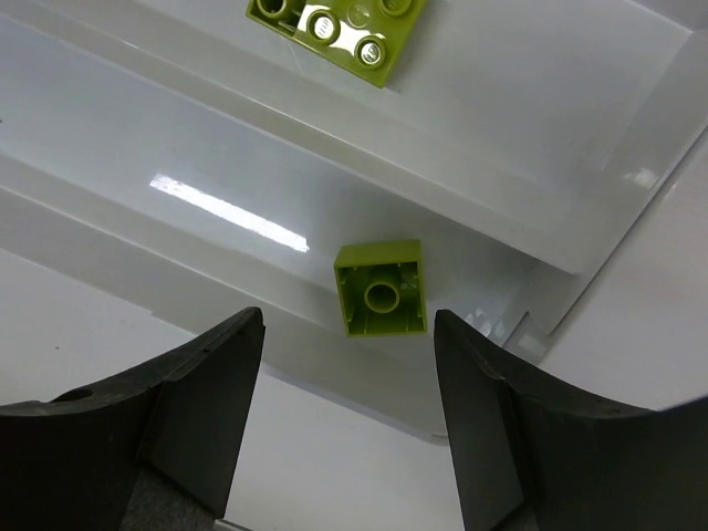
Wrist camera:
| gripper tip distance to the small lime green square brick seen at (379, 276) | 0.9 in |
